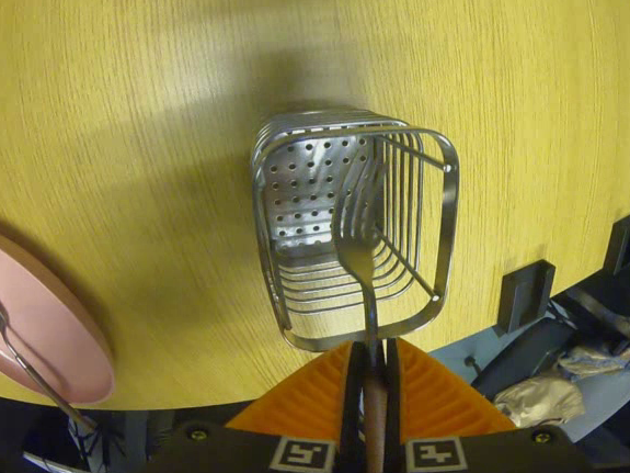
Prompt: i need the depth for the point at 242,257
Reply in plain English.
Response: Depth: 24.6 cm.

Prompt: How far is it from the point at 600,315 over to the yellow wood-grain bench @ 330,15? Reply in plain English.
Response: Roughly 128.7 cm in a straight line.

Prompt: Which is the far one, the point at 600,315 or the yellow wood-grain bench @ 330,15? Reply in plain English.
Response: Looks like the point at 600,315.

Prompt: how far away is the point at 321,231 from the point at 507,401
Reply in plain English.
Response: Somewhere around 120.2 cm.

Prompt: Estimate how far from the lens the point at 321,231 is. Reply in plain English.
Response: Estimated at 23.8 cm.

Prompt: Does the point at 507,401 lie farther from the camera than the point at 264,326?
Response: Yes.

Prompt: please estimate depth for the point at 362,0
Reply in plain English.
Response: 17.7 cm.

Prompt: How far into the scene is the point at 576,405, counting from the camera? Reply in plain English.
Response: I'd estimate 83.5 cm.

